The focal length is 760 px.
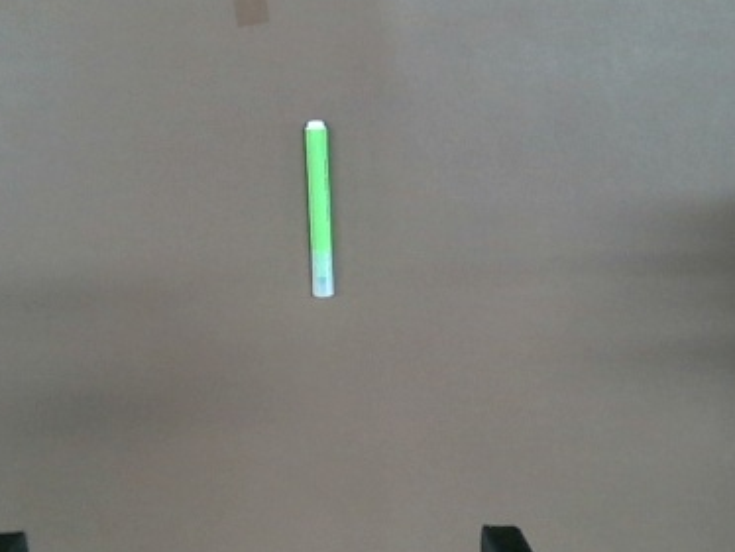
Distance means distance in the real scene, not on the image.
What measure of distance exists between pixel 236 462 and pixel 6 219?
263 millimetres

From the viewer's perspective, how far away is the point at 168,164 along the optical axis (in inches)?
22.23

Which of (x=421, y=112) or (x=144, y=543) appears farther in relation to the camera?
(x=144, y=543)

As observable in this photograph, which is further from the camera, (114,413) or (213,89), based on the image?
(114,413)

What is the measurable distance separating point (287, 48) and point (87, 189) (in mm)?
186

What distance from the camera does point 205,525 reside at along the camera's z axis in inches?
24.36

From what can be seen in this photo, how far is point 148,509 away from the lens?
2.014ft

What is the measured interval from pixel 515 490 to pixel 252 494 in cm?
21.2

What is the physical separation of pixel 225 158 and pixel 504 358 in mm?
265

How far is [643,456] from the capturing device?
0.63 m

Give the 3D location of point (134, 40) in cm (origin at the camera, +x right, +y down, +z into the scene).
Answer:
(-17.3, -17.5, 54.7)

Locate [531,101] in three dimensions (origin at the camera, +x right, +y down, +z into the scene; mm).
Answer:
(120, -130, 571)

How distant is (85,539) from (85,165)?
30.6cm

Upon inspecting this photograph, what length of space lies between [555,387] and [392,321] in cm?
13.9

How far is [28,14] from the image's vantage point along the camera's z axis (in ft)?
1.77

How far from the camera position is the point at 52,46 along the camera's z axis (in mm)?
544

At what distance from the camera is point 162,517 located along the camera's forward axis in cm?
61.5

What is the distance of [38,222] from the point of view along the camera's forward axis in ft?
1.86

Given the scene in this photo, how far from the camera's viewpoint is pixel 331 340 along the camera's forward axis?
59.6cm

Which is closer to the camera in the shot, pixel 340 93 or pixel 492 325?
pixel 340 93

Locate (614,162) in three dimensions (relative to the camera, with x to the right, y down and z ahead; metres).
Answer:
(0.183, -0.086, 0.583)
